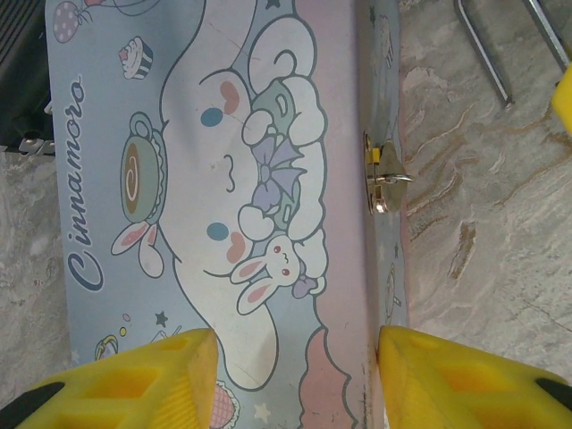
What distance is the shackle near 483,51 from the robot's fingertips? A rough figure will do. 13cm
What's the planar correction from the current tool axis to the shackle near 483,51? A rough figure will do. 7cm to the right and 7cm up
